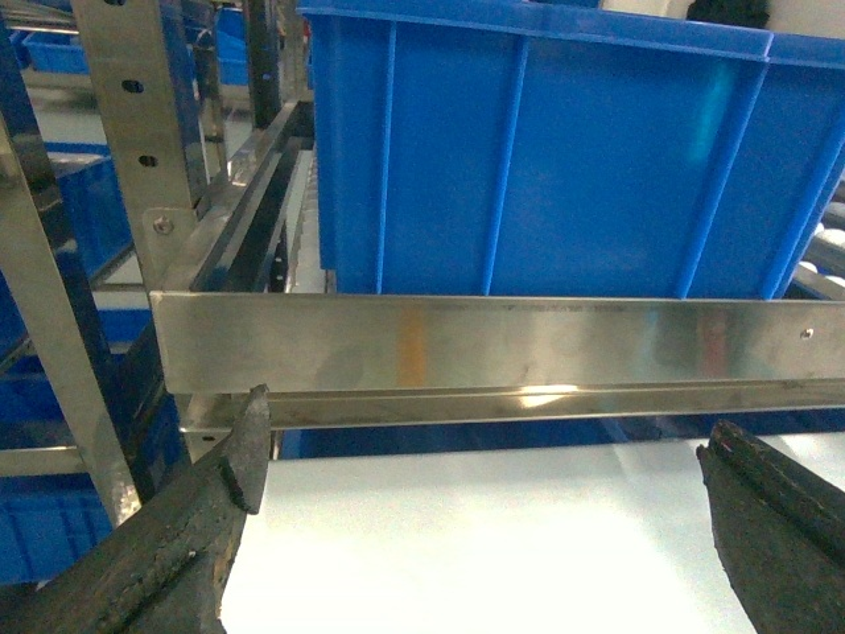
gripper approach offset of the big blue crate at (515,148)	0.221 meters
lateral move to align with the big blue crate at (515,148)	0.037 meters to the right
